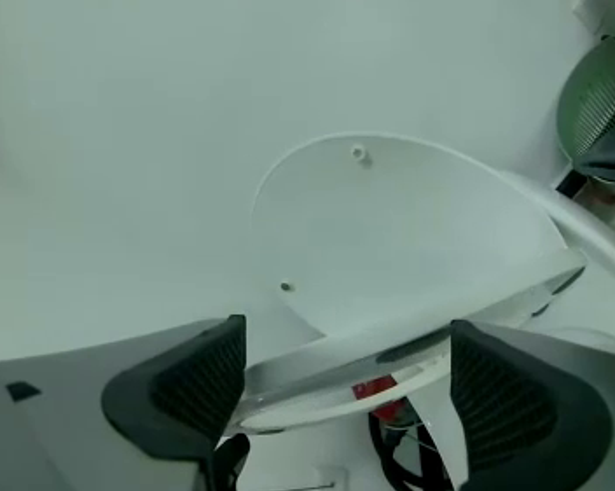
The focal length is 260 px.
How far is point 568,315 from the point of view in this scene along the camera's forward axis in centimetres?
24.0

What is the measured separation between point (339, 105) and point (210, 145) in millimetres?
343

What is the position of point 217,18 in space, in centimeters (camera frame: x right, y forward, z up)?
(-20.5, 41.6, 45.9)

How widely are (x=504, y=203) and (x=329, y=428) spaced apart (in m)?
0.859

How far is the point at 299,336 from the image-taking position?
990 millimetres

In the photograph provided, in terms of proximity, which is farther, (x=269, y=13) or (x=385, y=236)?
(x=269, y=13)

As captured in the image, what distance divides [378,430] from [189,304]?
75.8 cm

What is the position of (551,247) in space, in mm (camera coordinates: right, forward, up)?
(288, 243, -15)

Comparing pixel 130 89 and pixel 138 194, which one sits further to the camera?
pixel 138 194

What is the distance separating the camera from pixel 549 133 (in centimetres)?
46.4

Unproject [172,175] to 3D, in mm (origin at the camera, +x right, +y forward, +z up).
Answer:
(-393, 707, 187)

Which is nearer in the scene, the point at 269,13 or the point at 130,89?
the point at 269,13

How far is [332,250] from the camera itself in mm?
366

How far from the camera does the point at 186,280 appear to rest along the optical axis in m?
0.944

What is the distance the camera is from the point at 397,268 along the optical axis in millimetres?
352

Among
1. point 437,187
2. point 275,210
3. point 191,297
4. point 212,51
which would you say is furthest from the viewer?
point 191,297

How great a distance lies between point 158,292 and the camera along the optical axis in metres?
0.869

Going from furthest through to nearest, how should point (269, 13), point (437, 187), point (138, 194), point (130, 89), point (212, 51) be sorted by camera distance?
point (138, 194) > point (130, 89) > point (212, 51) > point (269, 13) > point (437, 187)

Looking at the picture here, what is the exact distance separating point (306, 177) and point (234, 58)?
39.2 centimetres

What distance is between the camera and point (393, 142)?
0.792 feet

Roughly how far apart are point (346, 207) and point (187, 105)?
0.507 metres

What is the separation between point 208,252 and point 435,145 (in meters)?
0.825

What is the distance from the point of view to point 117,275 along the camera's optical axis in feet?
2.741
